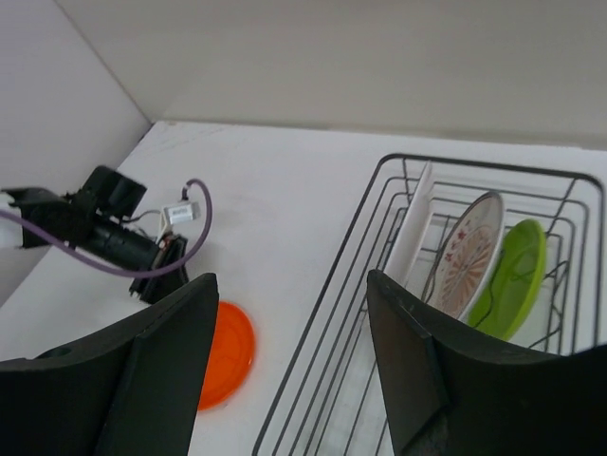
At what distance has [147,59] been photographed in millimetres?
788

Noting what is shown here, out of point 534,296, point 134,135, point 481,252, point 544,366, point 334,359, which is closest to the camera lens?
point 544,366

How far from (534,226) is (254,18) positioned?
0.519 meters

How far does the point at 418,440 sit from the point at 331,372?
0.407m

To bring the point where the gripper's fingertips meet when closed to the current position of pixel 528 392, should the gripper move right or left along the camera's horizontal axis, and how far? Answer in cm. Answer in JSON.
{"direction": "right", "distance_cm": 3.3}

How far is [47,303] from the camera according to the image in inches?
26.77

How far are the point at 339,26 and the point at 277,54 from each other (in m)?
0.132

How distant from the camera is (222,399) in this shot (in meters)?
0.476

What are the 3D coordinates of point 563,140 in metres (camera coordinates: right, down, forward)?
(0.393, -0.138, 0.563)

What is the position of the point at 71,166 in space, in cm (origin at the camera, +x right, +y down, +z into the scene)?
(-52.6, -14.4, 83.5)

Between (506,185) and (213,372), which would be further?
(506,185)

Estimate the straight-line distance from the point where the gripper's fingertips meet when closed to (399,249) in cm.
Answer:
20.6

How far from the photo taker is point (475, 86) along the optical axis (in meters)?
0.552

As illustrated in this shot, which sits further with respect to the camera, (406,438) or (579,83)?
(579,83)

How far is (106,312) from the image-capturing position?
62.7 centimetres

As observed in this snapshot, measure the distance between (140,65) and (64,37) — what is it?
0.506ft

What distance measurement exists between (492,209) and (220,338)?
0.388 m

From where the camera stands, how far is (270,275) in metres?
0.578

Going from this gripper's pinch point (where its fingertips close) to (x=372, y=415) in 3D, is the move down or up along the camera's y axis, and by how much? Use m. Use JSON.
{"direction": "down", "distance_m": 0.192}

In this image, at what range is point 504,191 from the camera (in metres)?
0.537

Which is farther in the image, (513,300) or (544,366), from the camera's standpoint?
(513,300)

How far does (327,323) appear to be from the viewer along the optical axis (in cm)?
50.6

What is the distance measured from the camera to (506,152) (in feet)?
1.931

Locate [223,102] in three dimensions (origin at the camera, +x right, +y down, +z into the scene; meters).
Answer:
(-0.177, -0.277, 0.806)

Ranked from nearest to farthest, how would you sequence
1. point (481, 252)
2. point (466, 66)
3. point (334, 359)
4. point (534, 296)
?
point (534, 296) < point (481, 252) < point (334, 359) < point (466, 66)

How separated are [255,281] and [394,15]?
43.0 cm

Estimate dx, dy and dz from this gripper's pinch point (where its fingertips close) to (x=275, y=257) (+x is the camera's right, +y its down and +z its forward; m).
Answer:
(-0.042, 0.024, 0.446)
